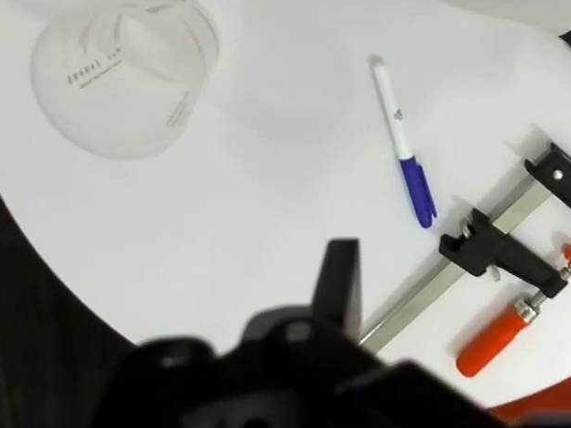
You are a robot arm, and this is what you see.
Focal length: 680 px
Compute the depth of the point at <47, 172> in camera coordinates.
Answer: Depth: 23.1in.
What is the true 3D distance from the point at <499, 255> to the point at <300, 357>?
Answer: Looks like 17.6in.
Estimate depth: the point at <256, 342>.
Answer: Its depth is about 4.7in.
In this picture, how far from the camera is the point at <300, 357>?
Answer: 4.4in or so.
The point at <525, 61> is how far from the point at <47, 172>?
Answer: About 15.1in apart.
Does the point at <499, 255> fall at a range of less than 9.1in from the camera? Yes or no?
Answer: no
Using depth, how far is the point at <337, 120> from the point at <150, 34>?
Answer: Straight line: 5.6in.
